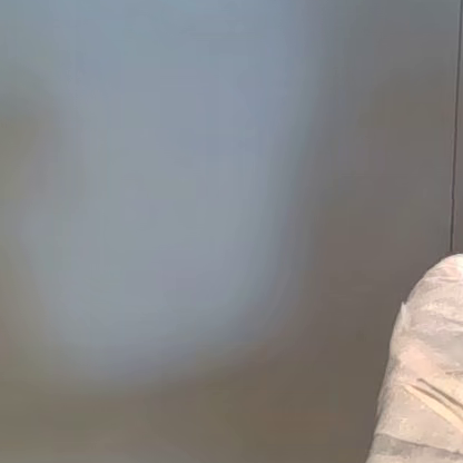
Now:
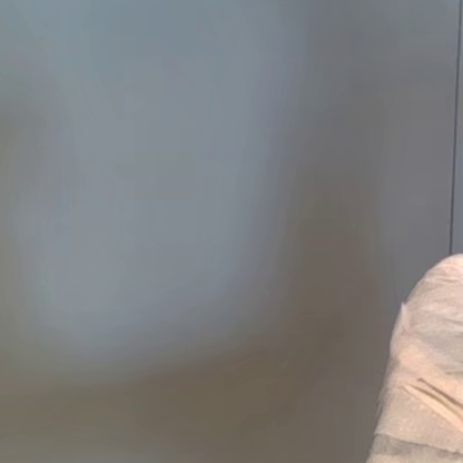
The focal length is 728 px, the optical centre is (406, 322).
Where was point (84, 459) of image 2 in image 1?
out of view
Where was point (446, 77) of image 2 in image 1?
[447, 92]
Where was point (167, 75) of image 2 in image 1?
[159, 92]
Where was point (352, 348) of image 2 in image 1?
[350, 367]
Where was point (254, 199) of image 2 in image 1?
[249, 218]
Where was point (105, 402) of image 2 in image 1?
[96, 423]
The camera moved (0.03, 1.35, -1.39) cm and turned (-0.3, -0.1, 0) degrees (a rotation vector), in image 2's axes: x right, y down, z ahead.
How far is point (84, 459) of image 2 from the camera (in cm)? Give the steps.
Match in image 1: out of view, so can't triangulate
Depth ≈ 63.6 cm
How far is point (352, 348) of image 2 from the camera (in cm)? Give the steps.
Match in image 1: (350, 367)
Lens distortion: small
Corrected for the turn = (350, 367) rotated by (0.3, 0.1, 0) degrees = (351, 363)
Disparity in y = 363 − 348 = 15 px
Pixels from centre = 363 − 322 = 41 px
Depth = (focal length × move down − pixels from centre × move ahead) / disparity = (728 × 1.35 − 41 × (-1.39)) / 15 = (982.8 − (-56.99)) / 15 = 1039.79 / 15 = 69.3 cm
